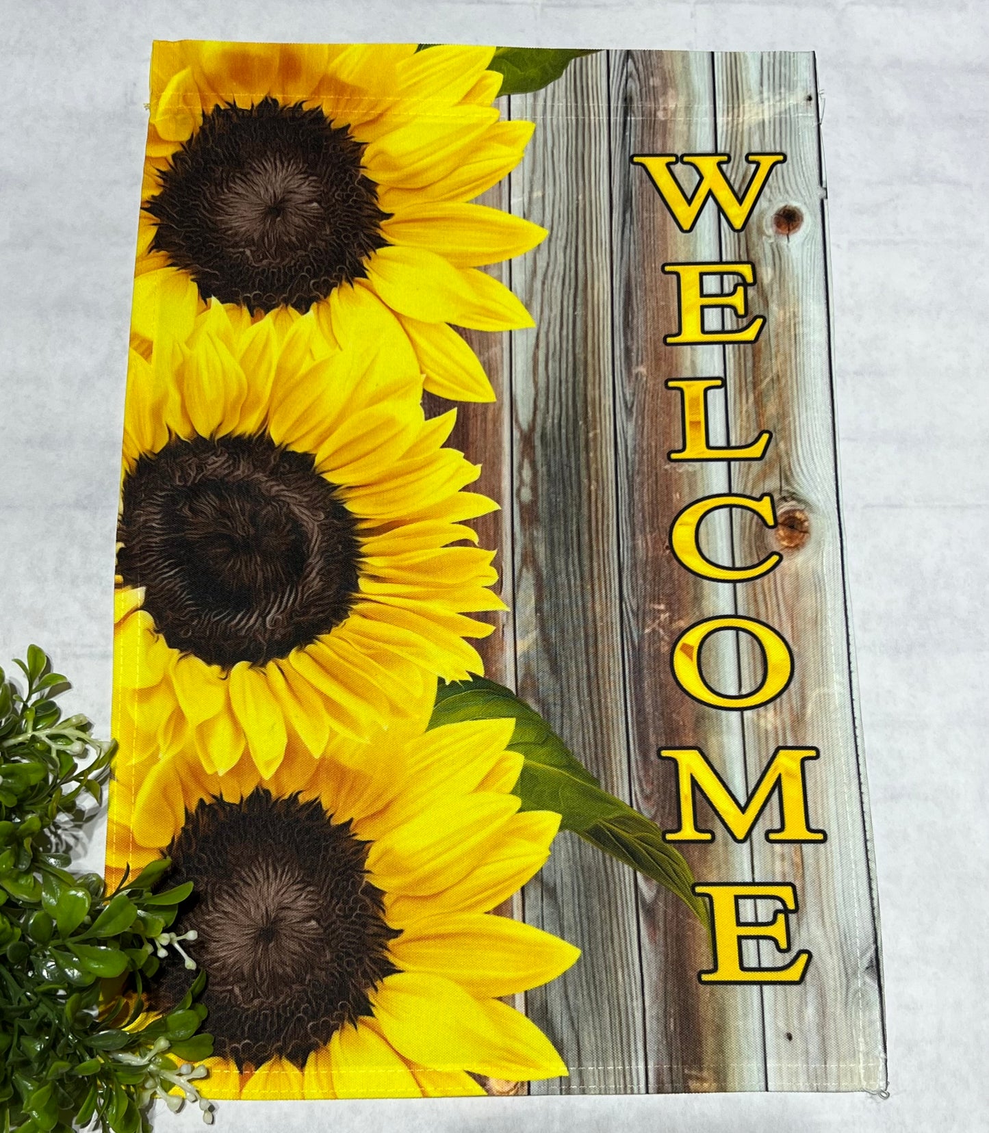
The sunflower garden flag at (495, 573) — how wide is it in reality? approx. 30.8 centimetres
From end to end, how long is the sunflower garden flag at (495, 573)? approx. 44.8 centimetres
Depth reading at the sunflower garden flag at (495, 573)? approx. 56.6 centimetres
